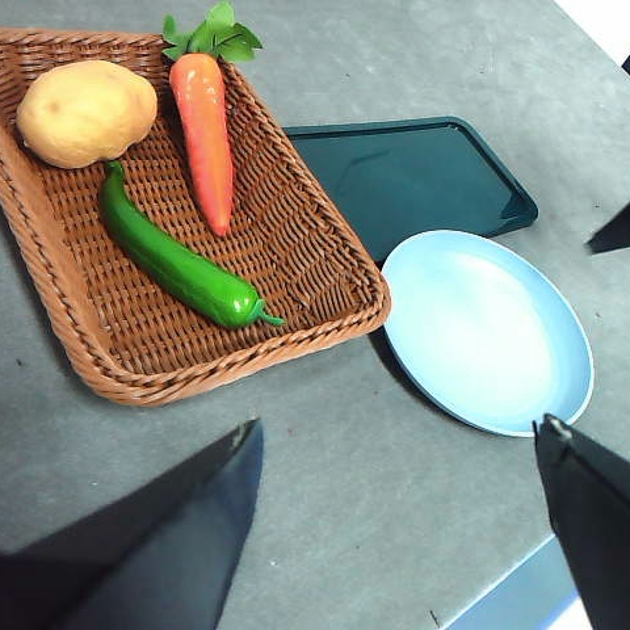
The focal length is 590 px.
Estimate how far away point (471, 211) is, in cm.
60.3
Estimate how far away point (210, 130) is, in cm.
43.4
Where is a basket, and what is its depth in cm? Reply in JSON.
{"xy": [88, 352], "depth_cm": 29.3}
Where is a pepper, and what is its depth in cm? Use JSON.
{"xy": [176, 263], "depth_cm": 37.1}
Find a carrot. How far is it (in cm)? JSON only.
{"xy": [205, 125], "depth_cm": 43.3}
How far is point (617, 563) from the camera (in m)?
0.10
